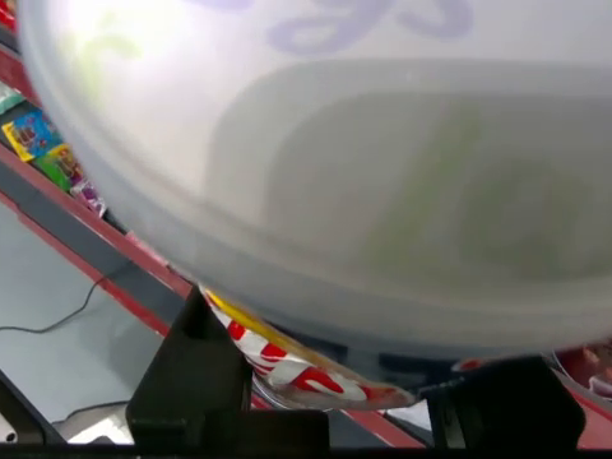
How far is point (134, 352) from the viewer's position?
1189 mm

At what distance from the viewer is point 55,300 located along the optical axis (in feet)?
4.08

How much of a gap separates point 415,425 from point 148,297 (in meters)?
0.79

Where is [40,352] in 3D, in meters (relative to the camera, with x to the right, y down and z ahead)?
(-0.759, 0.352, 1.187)

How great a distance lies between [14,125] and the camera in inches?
35.54

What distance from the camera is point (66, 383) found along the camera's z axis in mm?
1156

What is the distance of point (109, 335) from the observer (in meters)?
1.21

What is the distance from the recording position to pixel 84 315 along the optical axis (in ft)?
4.04

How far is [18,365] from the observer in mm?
1170

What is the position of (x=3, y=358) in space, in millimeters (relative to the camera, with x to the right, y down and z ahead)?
(-859, 368, 1178)

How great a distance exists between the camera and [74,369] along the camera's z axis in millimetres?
1173

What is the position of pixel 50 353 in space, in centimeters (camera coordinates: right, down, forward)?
(-72.9, 35.5, 118.6)

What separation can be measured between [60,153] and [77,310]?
54.7 centimetres

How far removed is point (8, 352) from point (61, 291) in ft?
0.69

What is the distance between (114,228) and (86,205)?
0.279 feet

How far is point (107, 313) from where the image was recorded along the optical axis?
1.23 metres
